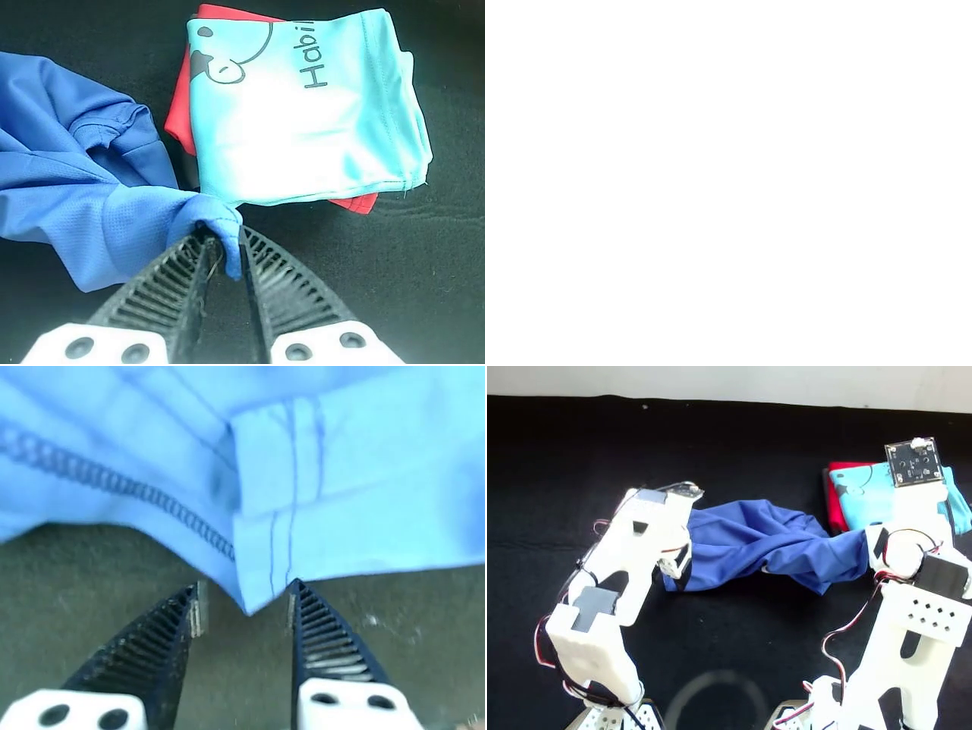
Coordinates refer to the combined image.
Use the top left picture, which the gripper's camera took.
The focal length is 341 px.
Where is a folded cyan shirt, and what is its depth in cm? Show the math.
Location: (302, 114)
Edge pixels: (190, 114), (417, 102)
Apparent size = sqrt((417 - 190)**2 + (114 - 102)**2) = 227 px
Real size ~ 16.8 cm
Depth = focal length * real size / apparent size = 341 * 16.8 / 227 = 25.2 cm
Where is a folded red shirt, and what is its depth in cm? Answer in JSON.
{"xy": [180, 114], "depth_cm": 24.2}
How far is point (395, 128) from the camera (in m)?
0.252
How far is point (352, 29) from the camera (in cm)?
27.6
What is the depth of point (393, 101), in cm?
25.6
